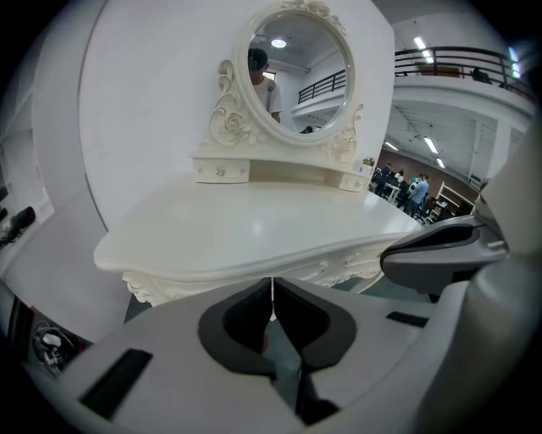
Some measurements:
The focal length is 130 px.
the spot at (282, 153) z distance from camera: 47.2 centimeters
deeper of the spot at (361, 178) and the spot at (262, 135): The spot at (361, 178)
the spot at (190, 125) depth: 34.8 centimeters
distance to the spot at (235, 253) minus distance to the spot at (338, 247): -4.6 centimeters
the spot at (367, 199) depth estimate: 47.7 centimeters
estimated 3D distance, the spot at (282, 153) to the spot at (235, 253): 43.7 centimeters
